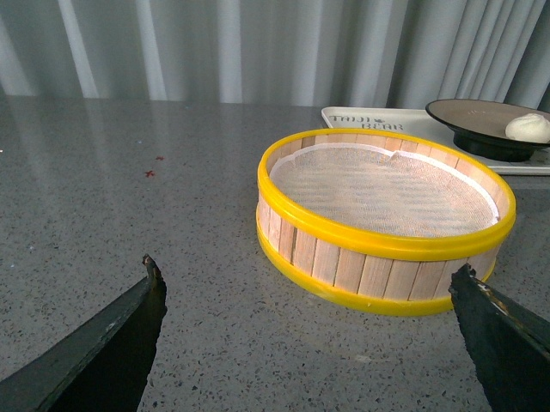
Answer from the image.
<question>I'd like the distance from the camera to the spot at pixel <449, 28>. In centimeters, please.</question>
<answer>62.7 cm.</answer>
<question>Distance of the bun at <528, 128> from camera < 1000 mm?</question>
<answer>Yes.</answer>
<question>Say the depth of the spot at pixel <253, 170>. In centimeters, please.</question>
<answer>44.3 cm.</answer>
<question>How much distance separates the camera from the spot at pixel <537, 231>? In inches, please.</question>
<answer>13.8 in.</answer>
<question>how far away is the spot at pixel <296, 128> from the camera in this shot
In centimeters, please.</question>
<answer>61.0 cm.</answer>
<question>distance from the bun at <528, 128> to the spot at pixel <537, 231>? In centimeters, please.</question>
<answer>20.4 cm.</answer>
